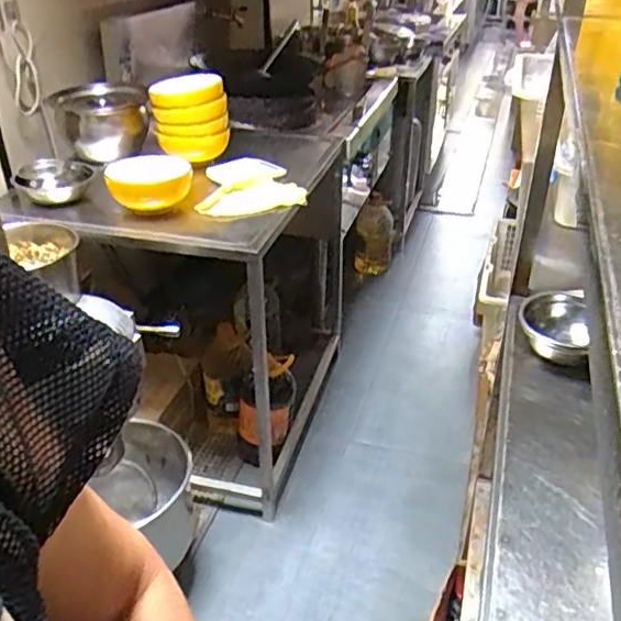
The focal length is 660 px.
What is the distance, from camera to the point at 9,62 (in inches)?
66.74

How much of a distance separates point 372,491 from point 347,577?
0.992 ft

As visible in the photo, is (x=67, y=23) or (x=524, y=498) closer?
(x=524, y=498)

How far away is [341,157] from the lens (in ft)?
6.639

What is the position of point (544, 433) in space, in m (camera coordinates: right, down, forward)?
(0.275, 0.145, 0.769)

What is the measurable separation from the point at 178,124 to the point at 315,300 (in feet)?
3.332

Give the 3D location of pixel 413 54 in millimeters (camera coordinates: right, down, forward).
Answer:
(430, -1066, 2747)

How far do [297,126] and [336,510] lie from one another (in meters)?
1.107

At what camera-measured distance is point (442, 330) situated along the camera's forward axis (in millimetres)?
2571

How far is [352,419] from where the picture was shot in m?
2.082

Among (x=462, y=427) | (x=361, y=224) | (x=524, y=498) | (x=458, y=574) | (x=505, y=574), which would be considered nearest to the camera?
(x=505, y=574)

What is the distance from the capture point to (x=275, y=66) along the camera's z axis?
2.385 m

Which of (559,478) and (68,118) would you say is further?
(68,118)

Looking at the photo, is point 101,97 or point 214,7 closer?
point 101,97

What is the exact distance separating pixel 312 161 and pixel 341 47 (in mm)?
873

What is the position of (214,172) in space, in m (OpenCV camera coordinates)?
(-0.233, -0.338, 1.620)

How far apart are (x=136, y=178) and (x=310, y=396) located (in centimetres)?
99.4

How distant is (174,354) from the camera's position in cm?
195.6

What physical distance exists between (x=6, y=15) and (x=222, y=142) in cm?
63.0

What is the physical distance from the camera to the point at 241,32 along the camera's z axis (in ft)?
7.426

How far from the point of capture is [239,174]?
1.646 meters

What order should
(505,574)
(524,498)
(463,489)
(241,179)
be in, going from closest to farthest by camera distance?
1. (505,574)
2. (524,498)
3. (241,179)
4. (463,489)

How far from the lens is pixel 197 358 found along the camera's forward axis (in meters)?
1.972
